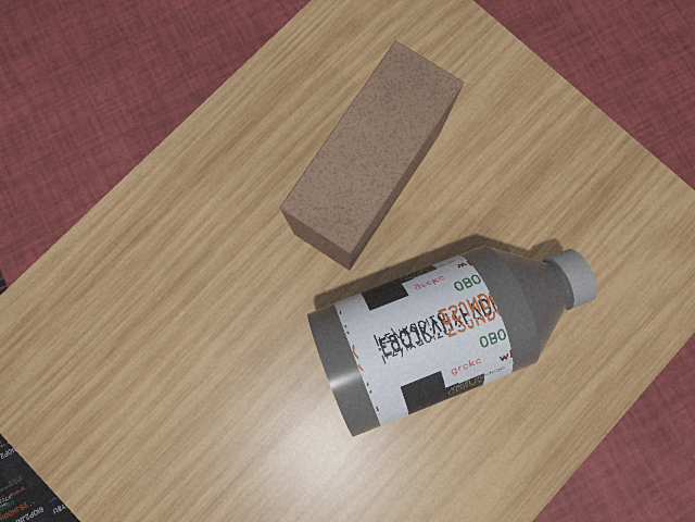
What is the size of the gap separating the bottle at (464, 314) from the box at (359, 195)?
Approximately 1.7 cm.
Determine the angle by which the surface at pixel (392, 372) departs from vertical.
Approximately 77°.
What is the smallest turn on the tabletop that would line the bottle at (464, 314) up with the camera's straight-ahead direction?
Approximately 68°.
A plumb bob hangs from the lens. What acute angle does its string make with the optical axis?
Approximately 8°.
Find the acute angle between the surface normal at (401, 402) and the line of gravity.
Approximately 45°.
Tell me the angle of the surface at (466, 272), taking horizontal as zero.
Approximately 43°.
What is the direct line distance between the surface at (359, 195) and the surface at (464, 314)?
Approximately 7.4 cm.
